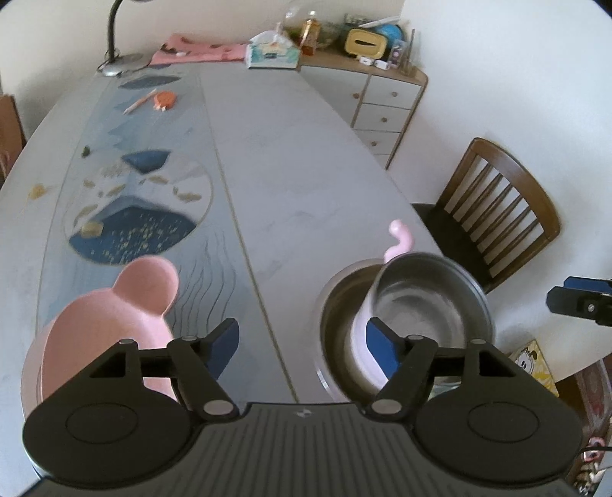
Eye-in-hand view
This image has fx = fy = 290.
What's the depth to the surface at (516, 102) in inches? 27.0
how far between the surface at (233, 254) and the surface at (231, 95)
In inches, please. 19.1
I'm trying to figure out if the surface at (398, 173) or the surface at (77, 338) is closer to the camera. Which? surface at (77, 338)
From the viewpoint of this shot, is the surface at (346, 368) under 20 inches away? Yes.
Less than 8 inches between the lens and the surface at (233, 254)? No.
